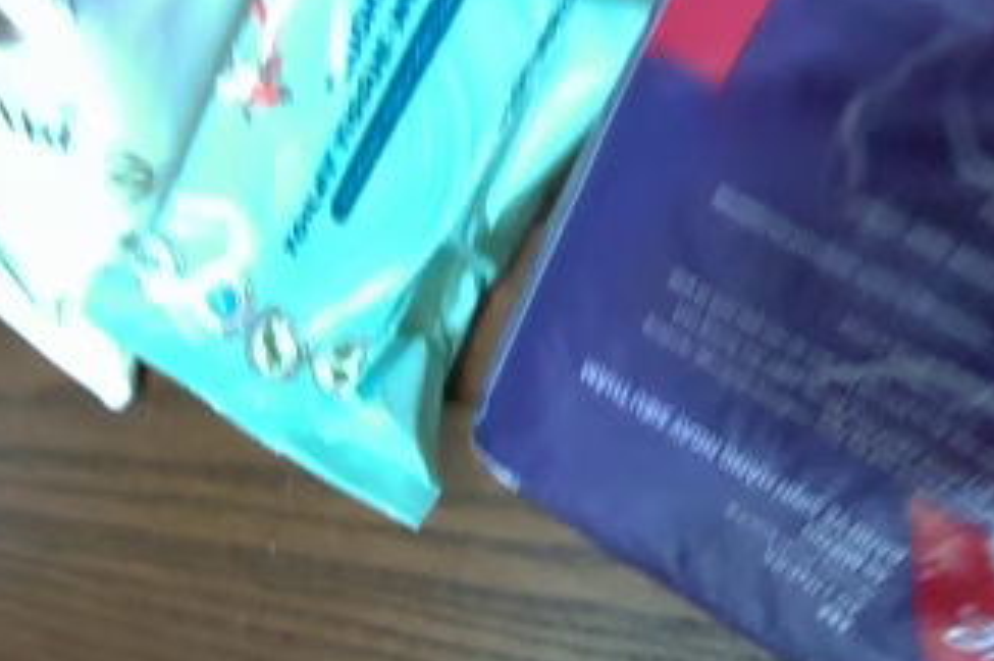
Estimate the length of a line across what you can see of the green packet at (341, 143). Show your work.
Actual span ≈ 5.9 cm
Endpoints: (218, 89), (526, 224)
Span in pixels = √((526 − 218)² + (224 − 89)²) = 336 px
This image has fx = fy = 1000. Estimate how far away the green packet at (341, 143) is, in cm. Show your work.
Depth = focal length × actual span ÷ span in pixels = 1000 × 5.9 ÷ 336 = 17.6 cm
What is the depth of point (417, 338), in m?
0.183
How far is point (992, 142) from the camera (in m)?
0.108
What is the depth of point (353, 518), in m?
0.228
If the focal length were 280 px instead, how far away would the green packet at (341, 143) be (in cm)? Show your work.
Depth = focal length × actual span ÷ span in pixels = 280 × 5.9 ÷ 336 = 4.9 cm
